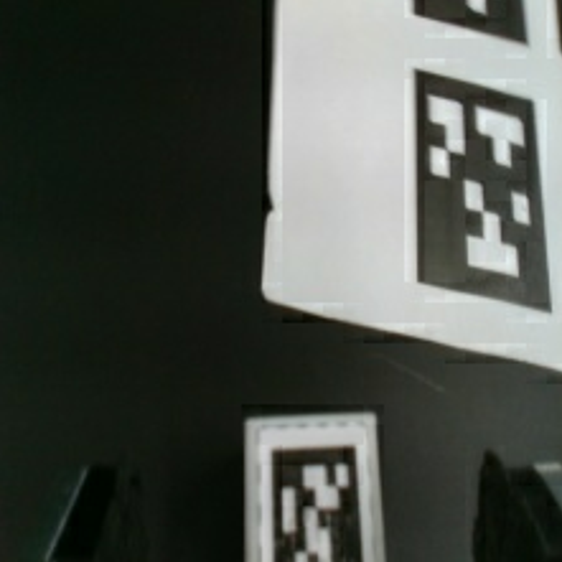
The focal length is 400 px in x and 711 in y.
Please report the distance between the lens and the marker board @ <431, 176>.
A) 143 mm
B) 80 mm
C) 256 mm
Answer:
A)
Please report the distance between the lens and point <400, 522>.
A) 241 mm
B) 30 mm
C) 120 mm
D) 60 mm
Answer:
C)
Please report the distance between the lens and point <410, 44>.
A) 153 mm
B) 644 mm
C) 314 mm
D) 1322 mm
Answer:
A)
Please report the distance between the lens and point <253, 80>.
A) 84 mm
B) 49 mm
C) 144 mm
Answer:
C)
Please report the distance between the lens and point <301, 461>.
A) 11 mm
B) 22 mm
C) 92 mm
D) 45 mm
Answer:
C)
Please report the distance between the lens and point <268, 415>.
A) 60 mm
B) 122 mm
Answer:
B)
